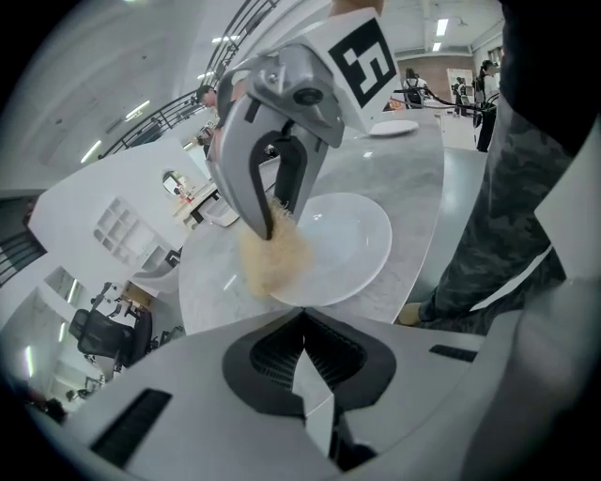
Tell me the distance between the spot at (192, 153) and the white plate at (348, 242).
A. 5336 millimetres
B. 11717 millimetres
C. 56504 millimetres
D. 25731 millimetres
A
Checking: how far is the spot at (190, 281) from the spot at (203, 258)?
A. 93 millimetres
B. 153 millimetres
C. 57 millimetres
D. 250 millimetres
C
What distance separates the white plate at (348, 242) from the camera?
A. 141 millimetres
B. 75 millimetres
A
Guess how far the spot at (192, 153) is from the lens.
A. 7302 millimetres
B. 16054 millimetres
C. 3321 millimetres
C
is the spot at (183, 159) closer than 1600 millimetres to the camera
A. No
B. Yes
A
is the camera less than 100 millimetres away from the spot at (394, 208)
A. Yes
B. No
B
camera to the spot at (346, 244) distance pls
A. 55 millimetres
B. 141 millimetres
C. 88 millimetres
B
